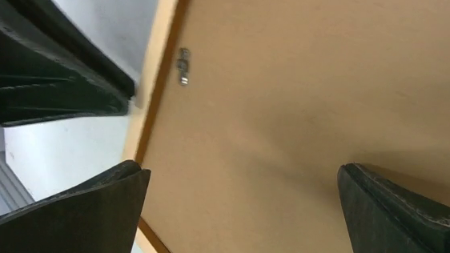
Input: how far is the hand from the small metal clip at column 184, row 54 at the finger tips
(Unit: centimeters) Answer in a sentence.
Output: That's about 9.2 cm.
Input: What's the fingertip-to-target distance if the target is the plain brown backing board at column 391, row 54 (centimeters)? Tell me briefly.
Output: 7.7 cm in a straight line.
